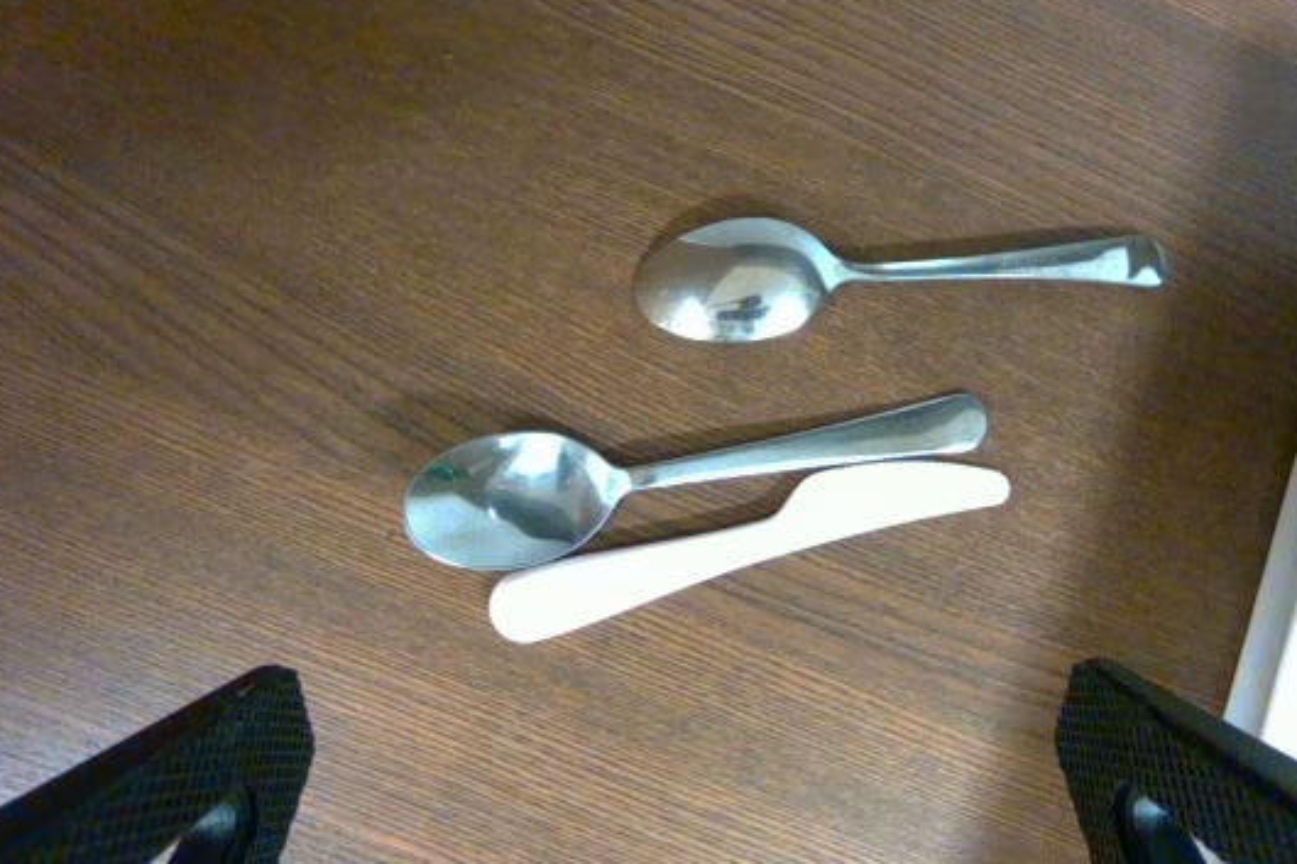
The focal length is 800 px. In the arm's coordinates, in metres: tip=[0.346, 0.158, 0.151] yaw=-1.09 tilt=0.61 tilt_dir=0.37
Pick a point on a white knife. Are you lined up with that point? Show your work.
White knife: at (559, 595)
Where the gripper would land if it went straight down: (646, 606)
Error right in the picture ≈ -0.028 m
Error up in the picture ≈ 0.003 m
Picture right, in the arm's axes = (cos(yaw), sin(yaw)) = (cos(-1.09), sin(-1.09)) = (0.462, -0.887)
Picture up, in the arm's axes = (-sin(yaw), cos(yaw)) = (0.887, 0.462)
Move = error right × picture right + error up × picture up = -0.028 × (0.462, -0.887) + 0.003 × (0.887, 0.462) = (-0.010, 0.026) m
Target = tip + move = (0.346, 0.158) + (-0.010, 0.026) = (0.336, 0.184) m
Distance to move = √((-0.010)² + 0.026²) = 0.028 m
Lined up (within 0.02 m)? 0.028 ≥ 0.02, so no
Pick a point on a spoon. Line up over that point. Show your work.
Spoon: at (740, 280)
Where the gripper would land if it went straight down: (646, 606)
Error right in the picture ≈ 0.029 m
Error up in the picture ≈ 0.107 m
Picture right, in the arm's axes = (cos(yaw), sin(yaw)) = (cos(-1.09), sin(-1.09)) = (0.462, -0.887)
Picture up, in the arm's axes = (-sin(yaw), cos(yaw)) = (0.887, 0.462)
Move = error right × picture right + error up × picture up = 0.029 × (0.462, -0.887) + 0.107 × (0.887, 0.462) = (0.108, 0.024) m
Target = tip + move = (0.346, 0.158) + (0.108, 0.024) = (0.454, 0.182) m
Distance to move = √(0.108² + 0.024²) = 0.111 m
Lined up already (within 0.02 m)? 0.111 ≥ 0.02, so no
